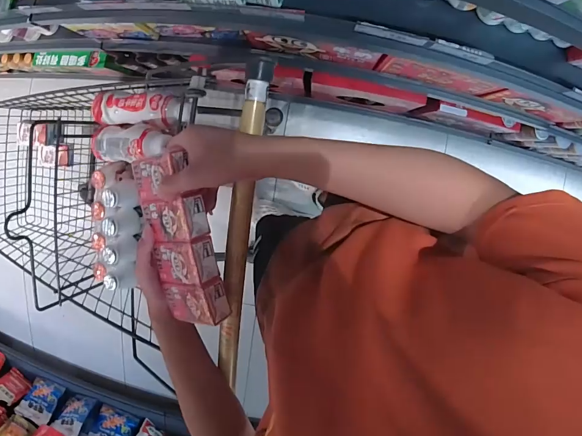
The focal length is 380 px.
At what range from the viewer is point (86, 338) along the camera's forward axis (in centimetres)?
153.5

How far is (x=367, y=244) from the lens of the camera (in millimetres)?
399

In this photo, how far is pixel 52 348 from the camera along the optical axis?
5.221 feet

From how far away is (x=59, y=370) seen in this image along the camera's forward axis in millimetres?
1600

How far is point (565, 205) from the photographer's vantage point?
0.873 ft

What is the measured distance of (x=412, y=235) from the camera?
40.2cm

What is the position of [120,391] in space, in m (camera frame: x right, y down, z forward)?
(-0.849, 0.864, 1.590)

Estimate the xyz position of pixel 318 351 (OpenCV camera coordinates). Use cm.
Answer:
(2.4, 11.7, 31.6)

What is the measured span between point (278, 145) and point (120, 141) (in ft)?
1.076

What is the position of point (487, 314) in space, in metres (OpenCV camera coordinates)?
(0.127, 0.064, 0.217)

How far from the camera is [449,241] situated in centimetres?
39.5

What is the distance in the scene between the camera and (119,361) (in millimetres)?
1556

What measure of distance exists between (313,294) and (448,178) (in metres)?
0.183

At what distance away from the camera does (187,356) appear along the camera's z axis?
460mm
